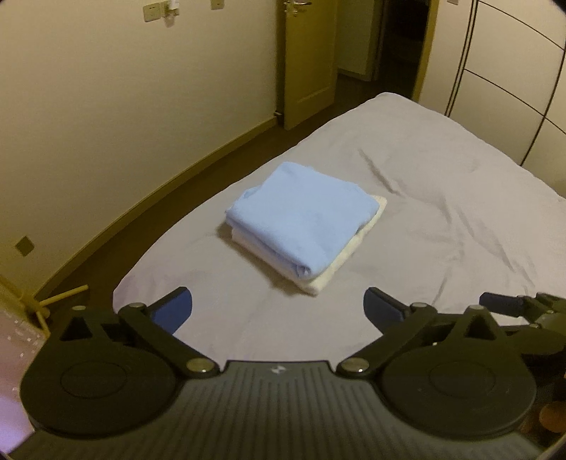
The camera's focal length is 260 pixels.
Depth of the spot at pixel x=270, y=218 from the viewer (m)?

0.52 m

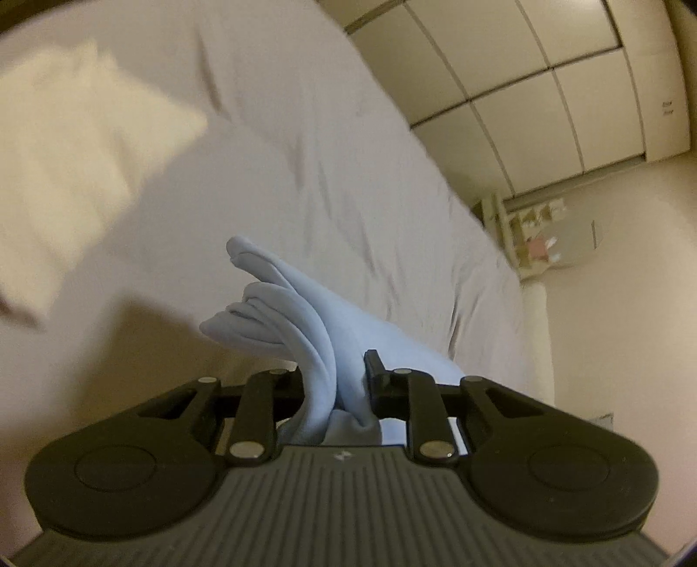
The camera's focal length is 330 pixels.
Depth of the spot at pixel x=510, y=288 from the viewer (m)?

1.45 m

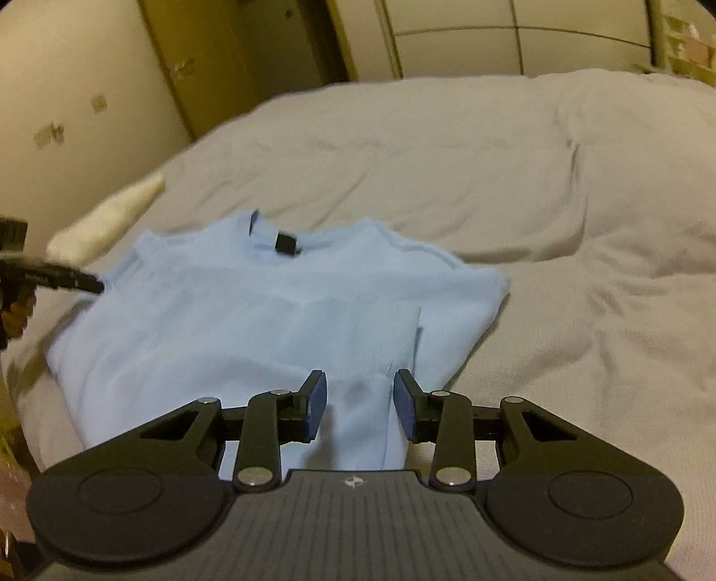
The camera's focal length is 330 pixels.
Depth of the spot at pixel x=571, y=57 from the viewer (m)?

1.10 m

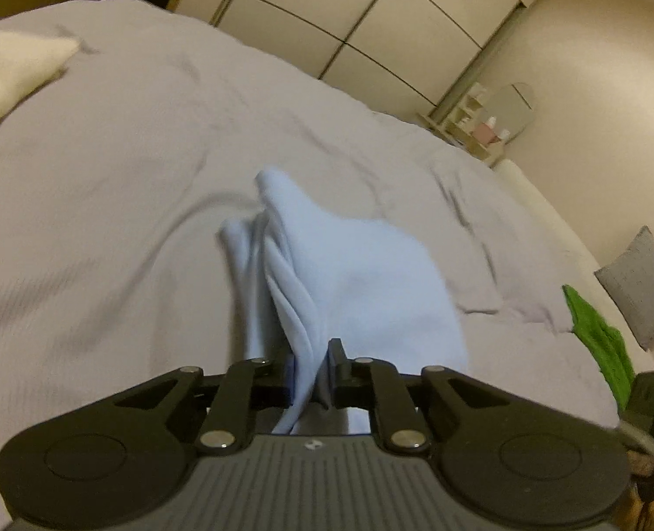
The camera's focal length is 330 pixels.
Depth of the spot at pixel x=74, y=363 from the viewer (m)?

0.12 m

